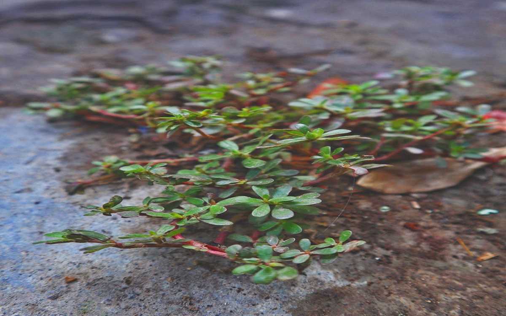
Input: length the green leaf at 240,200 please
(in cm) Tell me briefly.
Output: Around 2.2cm long.
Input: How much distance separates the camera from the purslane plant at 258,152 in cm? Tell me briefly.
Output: 32.4cm, roughly.
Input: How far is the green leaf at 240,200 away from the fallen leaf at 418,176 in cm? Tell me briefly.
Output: Just about 11.8cm.
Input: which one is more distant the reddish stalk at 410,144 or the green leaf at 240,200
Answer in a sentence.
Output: The reddish stalk is more distant.
